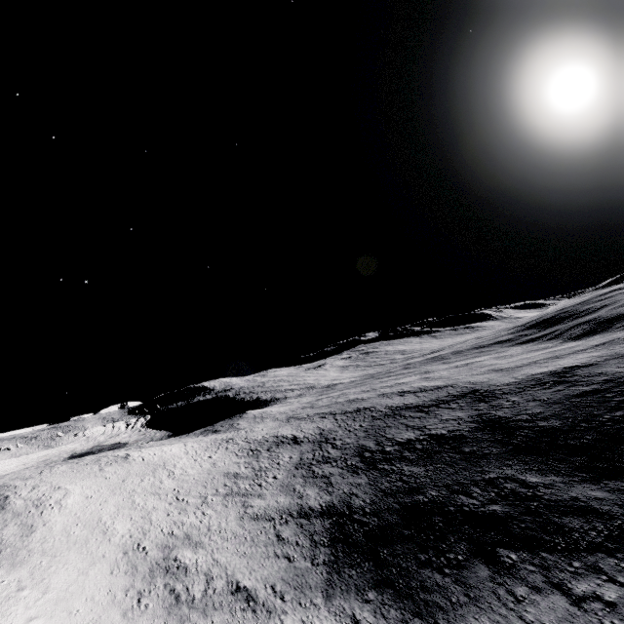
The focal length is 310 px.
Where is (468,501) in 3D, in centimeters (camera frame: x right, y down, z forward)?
(1818, 2203, 3625)

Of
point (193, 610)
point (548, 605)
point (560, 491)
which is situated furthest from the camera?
point (560, 491)

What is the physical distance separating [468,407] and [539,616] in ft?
147

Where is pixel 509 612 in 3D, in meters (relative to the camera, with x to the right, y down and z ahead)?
(14.36, 21.87, 22.69)

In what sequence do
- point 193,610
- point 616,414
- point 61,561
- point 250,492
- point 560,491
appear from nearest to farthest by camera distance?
point 193,610 → point 560,491 → point 61,561 → point 616,414 → point 250,492

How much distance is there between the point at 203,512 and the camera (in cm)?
4612

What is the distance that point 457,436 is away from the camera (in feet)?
172

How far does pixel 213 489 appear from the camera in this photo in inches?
2082

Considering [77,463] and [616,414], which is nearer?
[616,414]

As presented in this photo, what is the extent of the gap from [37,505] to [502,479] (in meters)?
62.6

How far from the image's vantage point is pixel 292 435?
251ft

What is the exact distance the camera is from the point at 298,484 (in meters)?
51.6

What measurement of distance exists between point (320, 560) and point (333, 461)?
22005 mm

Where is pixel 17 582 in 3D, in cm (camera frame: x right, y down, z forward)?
(-2987, 2740, 3159)

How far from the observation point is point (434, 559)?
3023cm

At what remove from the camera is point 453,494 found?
126 feet

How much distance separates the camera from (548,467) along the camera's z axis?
36688 millimetres

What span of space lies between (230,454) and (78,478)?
2700 cm

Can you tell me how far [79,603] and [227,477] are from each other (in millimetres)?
28150

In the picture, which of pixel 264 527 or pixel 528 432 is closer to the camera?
pixel 264 527

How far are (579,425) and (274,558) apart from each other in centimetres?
4276

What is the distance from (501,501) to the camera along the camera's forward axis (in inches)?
1350
